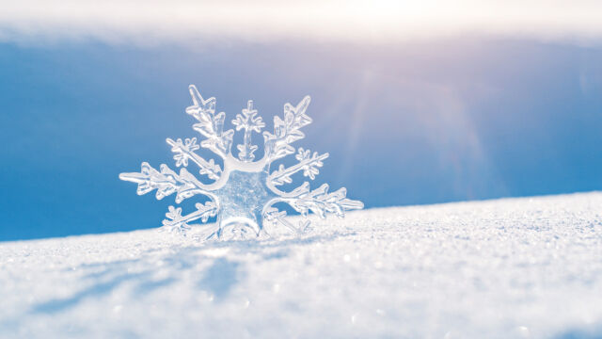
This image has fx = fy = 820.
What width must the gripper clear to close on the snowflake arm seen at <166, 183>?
11mm
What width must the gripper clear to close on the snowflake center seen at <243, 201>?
17mm
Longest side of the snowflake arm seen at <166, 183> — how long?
31mm
